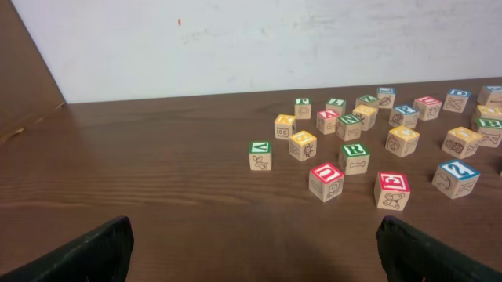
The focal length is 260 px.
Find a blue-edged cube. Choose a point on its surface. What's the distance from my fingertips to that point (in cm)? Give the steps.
Where the fingertips would meet: pixel (250, 231), depth ≈ 9.5 cm
Blue-edged cube: pixel (456, 176), depth ≈ 28.1 cm
Forward = object depth - fingertip depth = 28.1 - 9.5 = 18.6 cm
Right of the fingertips ≈ 22.7 cm
Down from the fingertips ≈ 0.6 cm
Straight-line distance = sqrt(forward^2 + right^2 + down^2) = sqrt(18.6^2 + 22.7^2 + 0.6^2) = 29.4 cm
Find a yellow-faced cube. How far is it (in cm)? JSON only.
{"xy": [463, 139], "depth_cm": 33.6}
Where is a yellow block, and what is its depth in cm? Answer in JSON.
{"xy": [401, 131], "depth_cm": 36.3}
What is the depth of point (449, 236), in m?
0.256
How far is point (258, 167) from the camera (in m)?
0.365
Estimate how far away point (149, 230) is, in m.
0.296
